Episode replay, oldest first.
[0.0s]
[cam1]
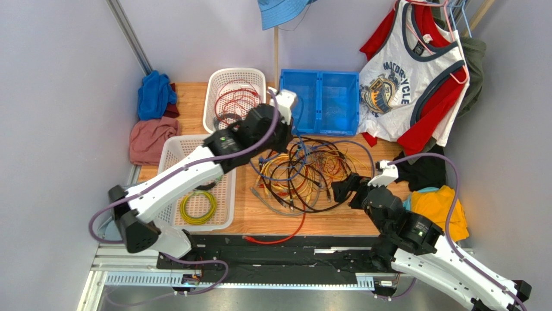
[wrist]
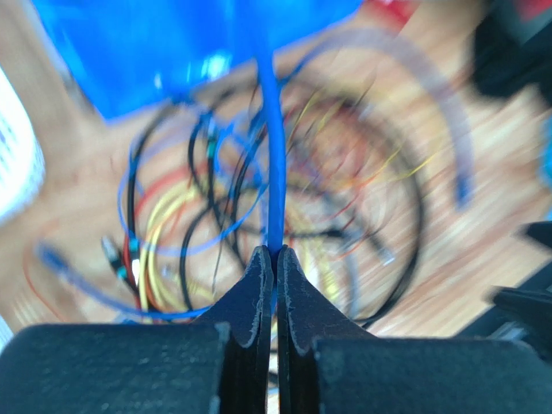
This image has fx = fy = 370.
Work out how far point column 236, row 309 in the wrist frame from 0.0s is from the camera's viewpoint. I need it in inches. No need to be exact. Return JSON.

{"value_in": 3}

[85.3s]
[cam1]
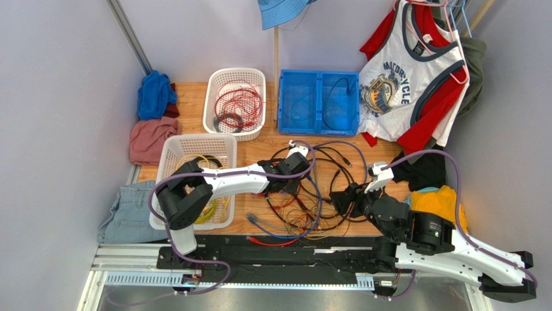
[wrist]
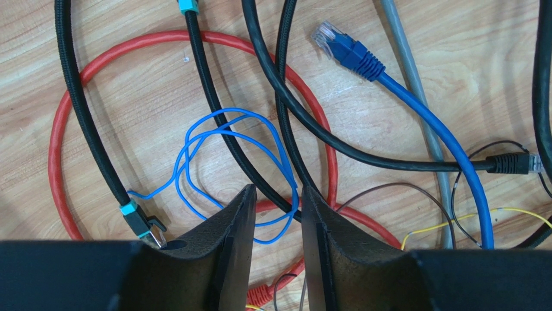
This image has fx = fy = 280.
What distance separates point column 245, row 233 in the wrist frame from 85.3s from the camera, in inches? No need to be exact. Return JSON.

{"value_in": 4}

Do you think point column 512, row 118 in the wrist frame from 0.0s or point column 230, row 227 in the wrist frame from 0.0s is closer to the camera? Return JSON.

{"value": "point column 230, row 227 in the wrist frame from 0.0s"}

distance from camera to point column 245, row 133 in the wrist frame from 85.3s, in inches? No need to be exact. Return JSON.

{"value_in": 7}

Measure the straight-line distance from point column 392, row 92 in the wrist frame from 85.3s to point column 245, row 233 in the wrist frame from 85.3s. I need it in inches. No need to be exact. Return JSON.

{"value_in": 5}

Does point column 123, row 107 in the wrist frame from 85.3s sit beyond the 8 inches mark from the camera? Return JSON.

{"value": false}

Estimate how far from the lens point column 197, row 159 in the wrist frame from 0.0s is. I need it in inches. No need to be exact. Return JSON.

{"value_in": 16}

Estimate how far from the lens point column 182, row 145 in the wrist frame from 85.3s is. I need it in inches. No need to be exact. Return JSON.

{"value_in": 7}

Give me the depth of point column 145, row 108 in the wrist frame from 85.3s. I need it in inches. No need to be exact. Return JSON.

{"value_in": 7}

